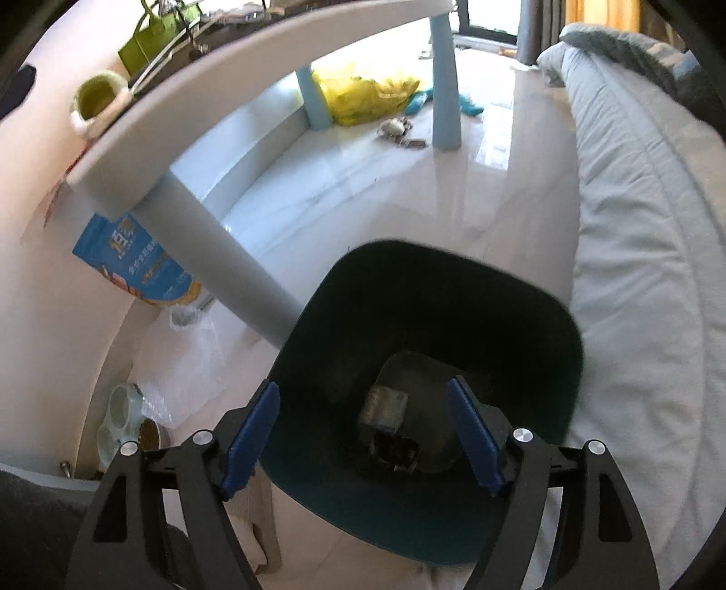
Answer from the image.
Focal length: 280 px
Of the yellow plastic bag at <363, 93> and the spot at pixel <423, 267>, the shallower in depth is the spot at pixel <423, 267>.
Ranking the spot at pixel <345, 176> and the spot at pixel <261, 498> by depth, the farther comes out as the spot at pixel <345, 176>.
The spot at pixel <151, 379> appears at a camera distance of 21.3 in.
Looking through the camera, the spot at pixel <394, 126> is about 27.9 in away.
